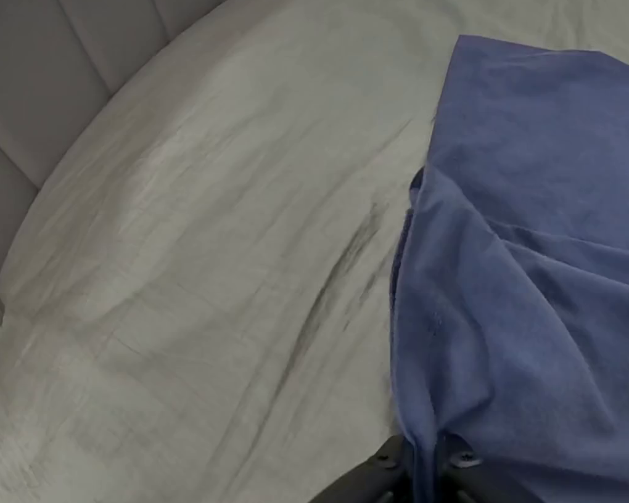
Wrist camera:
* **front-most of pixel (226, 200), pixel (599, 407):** Pixel (599, 407).
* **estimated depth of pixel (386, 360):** 5.6 inches.
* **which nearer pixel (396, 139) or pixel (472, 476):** Pixel (472, 476).
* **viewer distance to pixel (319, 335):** 6.2 inches.
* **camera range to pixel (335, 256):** 6.9 inches.
